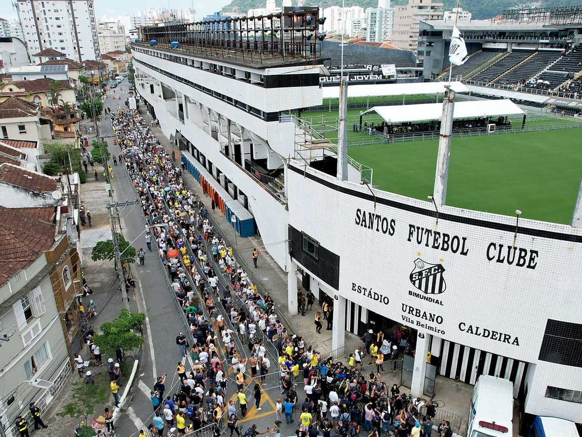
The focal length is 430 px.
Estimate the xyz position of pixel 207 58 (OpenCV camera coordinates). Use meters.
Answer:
(-6.50, -12.42, 33.58)

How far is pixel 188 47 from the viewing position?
151 ft

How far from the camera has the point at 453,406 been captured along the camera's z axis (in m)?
15.8

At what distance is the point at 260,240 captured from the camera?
30032 millimetres

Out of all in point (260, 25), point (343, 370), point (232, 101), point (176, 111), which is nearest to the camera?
point (343, 370)

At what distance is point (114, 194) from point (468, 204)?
31.8 m

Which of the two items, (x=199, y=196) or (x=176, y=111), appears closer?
(x=199, y=196)

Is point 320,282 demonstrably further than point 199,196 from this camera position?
No

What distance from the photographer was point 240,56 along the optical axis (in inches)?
1205

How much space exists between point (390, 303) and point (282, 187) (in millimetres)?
10993

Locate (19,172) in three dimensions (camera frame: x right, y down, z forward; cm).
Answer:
(-1606, -274, 2552)

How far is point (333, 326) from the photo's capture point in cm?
1867

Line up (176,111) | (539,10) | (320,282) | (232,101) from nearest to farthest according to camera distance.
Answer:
(320,282), (232,101), (176,111), (539,10)

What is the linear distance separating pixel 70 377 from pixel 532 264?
1818 centimetres

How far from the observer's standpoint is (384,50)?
7982 cm

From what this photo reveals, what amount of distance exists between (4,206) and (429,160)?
23246 mm

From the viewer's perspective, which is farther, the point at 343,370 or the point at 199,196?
the point at 199,196

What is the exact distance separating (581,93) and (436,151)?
2668cm

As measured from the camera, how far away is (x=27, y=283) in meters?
16.1

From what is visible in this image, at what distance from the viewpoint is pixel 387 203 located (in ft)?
49.8

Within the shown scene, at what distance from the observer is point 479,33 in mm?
67905

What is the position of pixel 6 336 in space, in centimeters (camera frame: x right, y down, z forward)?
(-972, 401, 1470)

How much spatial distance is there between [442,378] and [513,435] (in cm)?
310
